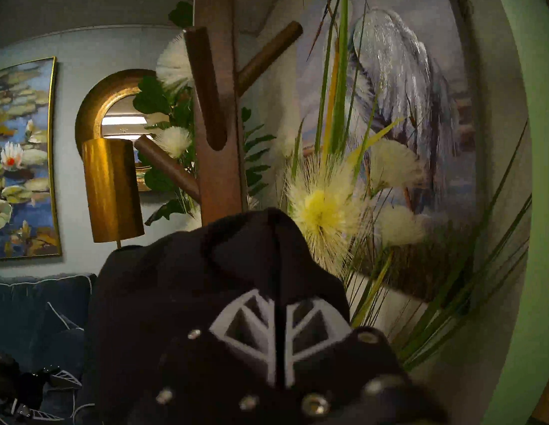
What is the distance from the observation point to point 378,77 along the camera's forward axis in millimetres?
620

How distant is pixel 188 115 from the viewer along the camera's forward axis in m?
1.145

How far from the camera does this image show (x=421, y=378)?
0.575 m

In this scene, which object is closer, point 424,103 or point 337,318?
point 337,318

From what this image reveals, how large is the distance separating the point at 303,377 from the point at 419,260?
2.002 feet

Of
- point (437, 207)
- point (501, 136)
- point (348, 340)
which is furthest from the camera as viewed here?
point (437, 207)

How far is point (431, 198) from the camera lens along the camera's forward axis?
51.4 centimetres

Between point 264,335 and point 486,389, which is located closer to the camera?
point 264,335

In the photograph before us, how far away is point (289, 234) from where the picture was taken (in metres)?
0.128

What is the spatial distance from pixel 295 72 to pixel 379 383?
1.251 metres

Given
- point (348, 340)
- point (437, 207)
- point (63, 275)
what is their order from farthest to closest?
1. point (63, 275)
2. point (437, 207)
3. point (348, 340)

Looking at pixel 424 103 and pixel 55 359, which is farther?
pixel 55 359

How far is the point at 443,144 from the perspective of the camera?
1.555 ft

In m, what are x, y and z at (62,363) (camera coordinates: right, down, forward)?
(-0.864, 0.607, 0.776)

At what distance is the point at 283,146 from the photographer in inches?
49.25

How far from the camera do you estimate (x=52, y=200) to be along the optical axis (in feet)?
4.181

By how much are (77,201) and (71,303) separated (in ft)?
2.101

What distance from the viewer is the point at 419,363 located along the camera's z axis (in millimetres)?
490

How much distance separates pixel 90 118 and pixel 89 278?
36.28 inches

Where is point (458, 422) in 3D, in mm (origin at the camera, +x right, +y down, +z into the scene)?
(462, 525, 445)

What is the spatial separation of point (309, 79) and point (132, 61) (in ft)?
4.088

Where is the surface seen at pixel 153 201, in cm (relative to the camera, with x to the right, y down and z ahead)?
(-77.6, -7.2, 152.9)

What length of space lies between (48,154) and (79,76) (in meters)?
0.531
